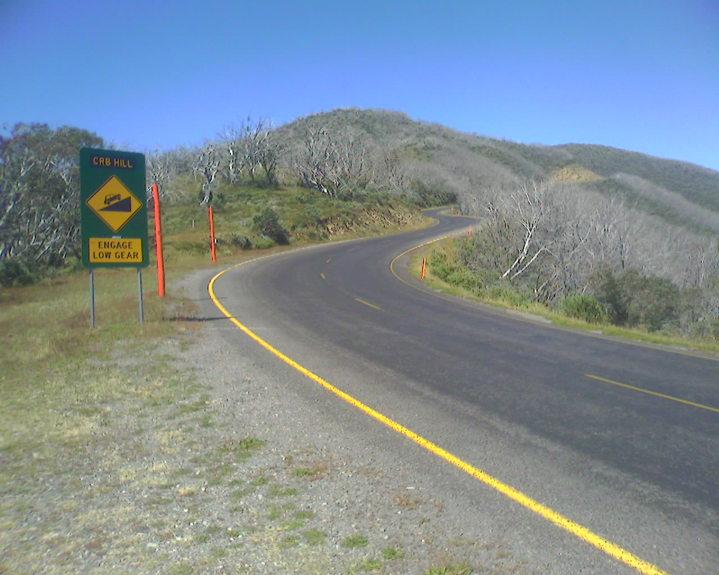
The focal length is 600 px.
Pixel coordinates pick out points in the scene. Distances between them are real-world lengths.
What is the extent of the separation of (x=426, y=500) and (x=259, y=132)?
69.5 m

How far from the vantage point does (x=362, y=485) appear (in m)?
5.23

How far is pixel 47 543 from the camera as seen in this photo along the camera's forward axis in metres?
4.15

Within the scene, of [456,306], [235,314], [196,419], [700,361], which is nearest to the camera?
[196,419]

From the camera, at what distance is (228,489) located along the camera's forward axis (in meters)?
5.07

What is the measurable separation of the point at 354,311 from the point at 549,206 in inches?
796

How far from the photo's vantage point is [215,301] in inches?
715

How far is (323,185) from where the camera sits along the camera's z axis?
225ft

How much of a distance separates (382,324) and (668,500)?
9776 mm

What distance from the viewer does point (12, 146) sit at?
3072 cm

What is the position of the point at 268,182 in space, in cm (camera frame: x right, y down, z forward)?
(-1033, -1192, 6769)

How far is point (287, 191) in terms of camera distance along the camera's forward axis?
65.6 metres

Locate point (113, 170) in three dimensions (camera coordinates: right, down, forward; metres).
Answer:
(-5.25, -2.50, 12.77)

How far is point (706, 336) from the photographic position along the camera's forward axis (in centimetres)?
1920

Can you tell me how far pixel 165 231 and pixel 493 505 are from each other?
4596 centimetres

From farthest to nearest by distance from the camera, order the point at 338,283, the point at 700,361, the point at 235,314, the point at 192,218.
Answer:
the point at 192,218 > the point at 338,283 > the point at 235,314 > the point at 700,361

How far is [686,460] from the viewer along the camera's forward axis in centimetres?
600

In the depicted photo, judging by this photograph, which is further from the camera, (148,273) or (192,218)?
(192,218)

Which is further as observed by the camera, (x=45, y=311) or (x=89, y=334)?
(x=45, y=311)

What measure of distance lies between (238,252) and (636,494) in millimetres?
36567

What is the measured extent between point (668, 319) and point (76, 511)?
21393mm

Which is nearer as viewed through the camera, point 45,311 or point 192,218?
point 45,311

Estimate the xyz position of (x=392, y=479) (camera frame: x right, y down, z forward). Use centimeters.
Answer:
(29, 172, 536)
